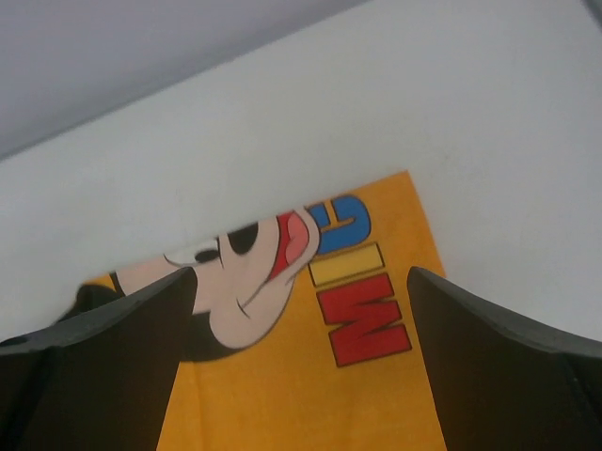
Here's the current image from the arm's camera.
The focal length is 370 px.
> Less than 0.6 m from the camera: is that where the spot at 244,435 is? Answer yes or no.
yes
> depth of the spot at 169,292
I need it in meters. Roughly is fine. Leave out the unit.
0.12
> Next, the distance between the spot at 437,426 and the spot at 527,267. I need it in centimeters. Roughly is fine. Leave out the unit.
17
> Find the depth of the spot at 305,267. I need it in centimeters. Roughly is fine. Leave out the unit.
39
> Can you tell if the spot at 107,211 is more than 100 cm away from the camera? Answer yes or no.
no
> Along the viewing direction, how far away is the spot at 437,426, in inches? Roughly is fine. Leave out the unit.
13
